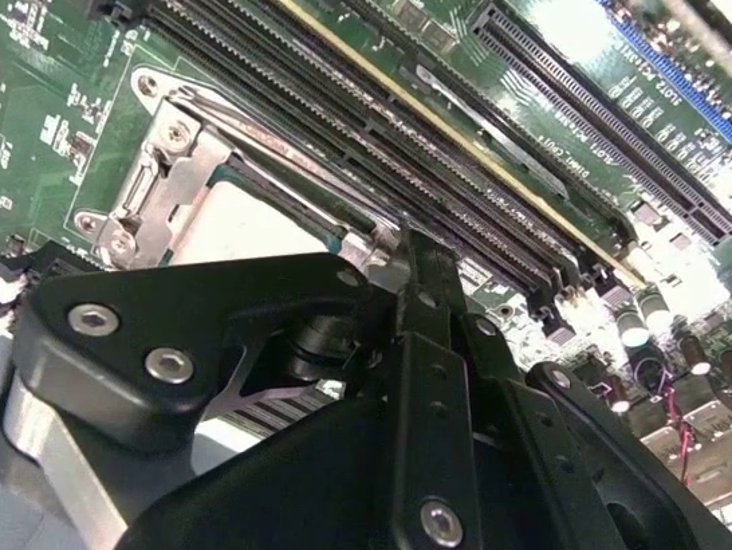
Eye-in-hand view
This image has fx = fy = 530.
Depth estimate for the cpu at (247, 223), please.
Somewhere near 16.1 centimeters.

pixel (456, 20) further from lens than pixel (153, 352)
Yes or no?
yes

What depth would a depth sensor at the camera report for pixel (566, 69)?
Pixel (566, 69) sits about 12.2 centimeters away.

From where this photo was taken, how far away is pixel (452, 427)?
Its depth is about 8.1 centimeters.

